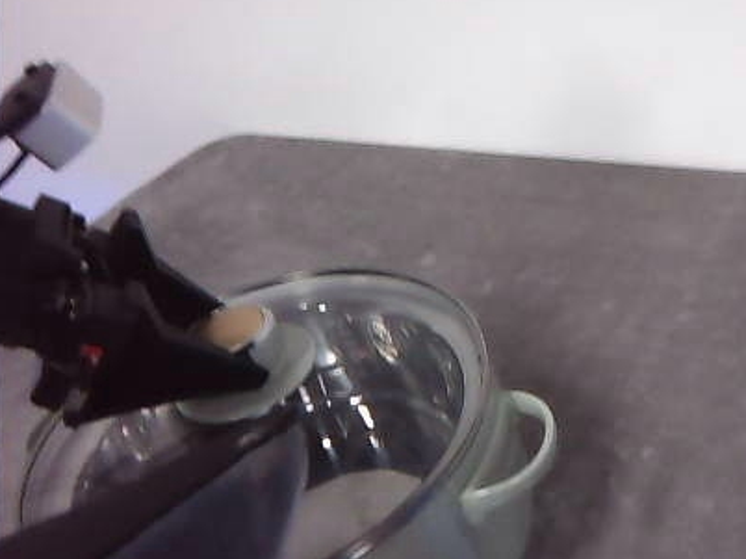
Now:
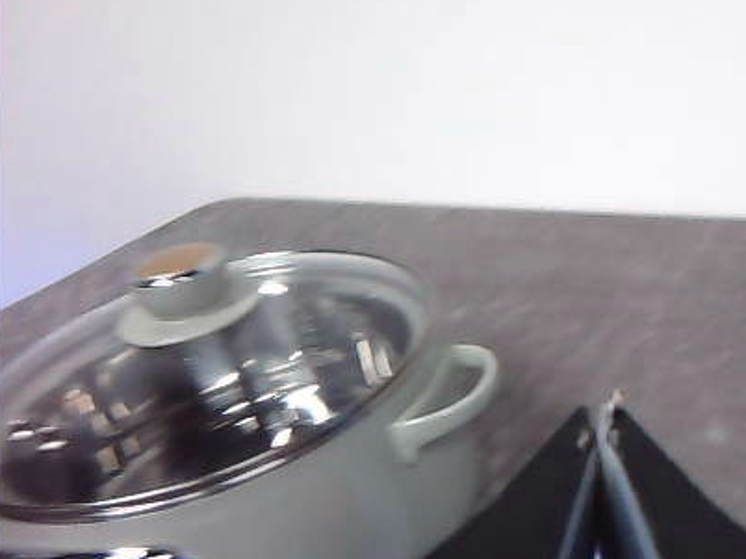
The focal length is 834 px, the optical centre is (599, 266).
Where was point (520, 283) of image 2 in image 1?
[548, 250]
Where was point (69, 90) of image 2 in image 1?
[52, 21]
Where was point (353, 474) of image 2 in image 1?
[428, 547]
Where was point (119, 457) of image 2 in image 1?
hidden
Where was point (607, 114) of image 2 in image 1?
[632, 64]
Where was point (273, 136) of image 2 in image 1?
[275, 74]
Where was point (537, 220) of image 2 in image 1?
[558, 170]
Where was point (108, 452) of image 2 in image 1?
hidden
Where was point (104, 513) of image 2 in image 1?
out of view
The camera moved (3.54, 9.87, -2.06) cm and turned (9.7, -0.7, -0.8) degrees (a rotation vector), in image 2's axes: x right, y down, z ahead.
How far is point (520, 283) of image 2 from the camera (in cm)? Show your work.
Same point in image 1: (548, 250)
Lens distortion: small
Corrected for the turn = (548, 250) rotated by (-9.7, 0.7, 0.8) degrees = (557, 391)
Shift in y = 391 - 283 = 108 px
Pixels from centre = 391 - 266 = 125 px
Depth = (focal length * move down - pixels from centre * move ahead) / shift = (834 * 9.87 - 125 * (-2.06)) / 108 = (8231.58 - (-257.5)) / 108 = 8489.08 / 108 = 78.6 cm
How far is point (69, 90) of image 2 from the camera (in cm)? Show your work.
Same point in image 1: (52, 21)
Lens distortion: small
Corrected for the turn = (52, 21) rotated by (-9.7, 0.7, 0.8) degrees = (87, 163)
Shift in y = 163 - 90 = 73 px
Pixels from centre = 163 - 266 = -103 px
Depth = (focal length * move down - pixels from centre * move ahead) / shift = (834 * 9.87 - (-103) * (-2.06)) / 73 = (8231.58 - 212.18) / 73 = 8019.4 / 73 = 109.9 cm
